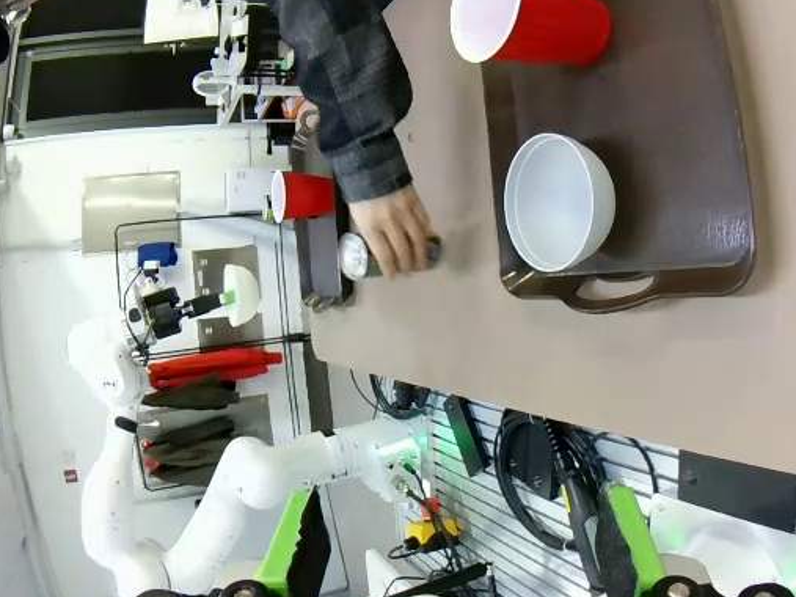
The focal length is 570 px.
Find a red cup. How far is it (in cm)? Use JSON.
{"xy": [528, 11], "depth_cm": 35.5}
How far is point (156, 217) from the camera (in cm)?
391.3
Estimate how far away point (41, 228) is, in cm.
350.9
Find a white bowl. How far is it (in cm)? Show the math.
Location: (559, 201)
Endpoints: (559, 134), (559, 271)
Size in the image = 271 - 134 = 137 px
Real size ≈ 11.3 cm
Distance from the camera = focal length · real size / size in the image = 570 · 11.3 / 137 = 47.0 cm
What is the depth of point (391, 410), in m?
1.19
